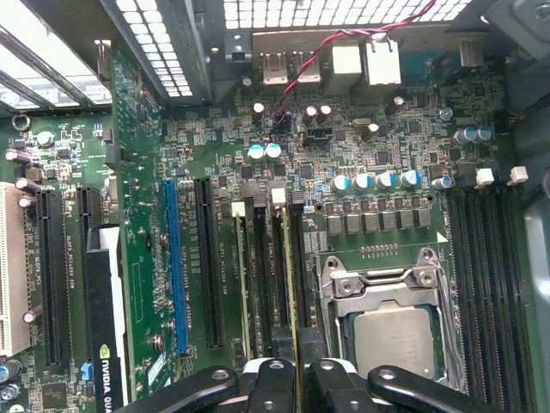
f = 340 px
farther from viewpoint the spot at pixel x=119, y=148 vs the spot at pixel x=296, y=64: the spot at pixel x=296, y=64
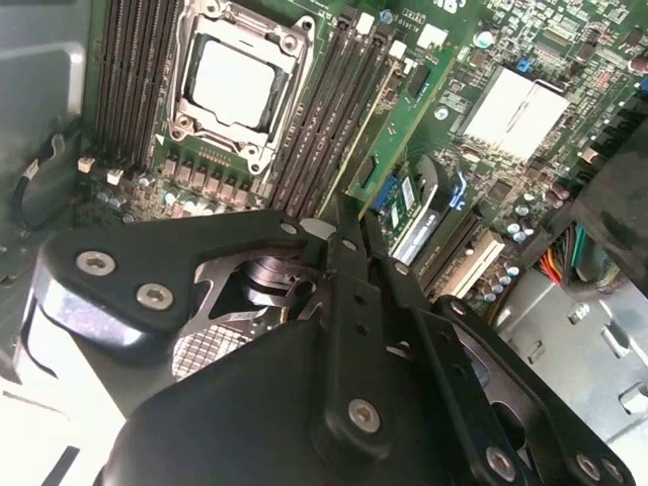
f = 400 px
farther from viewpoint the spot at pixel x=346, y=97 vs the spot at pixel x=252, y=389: the spot at pixel x=346, y=97
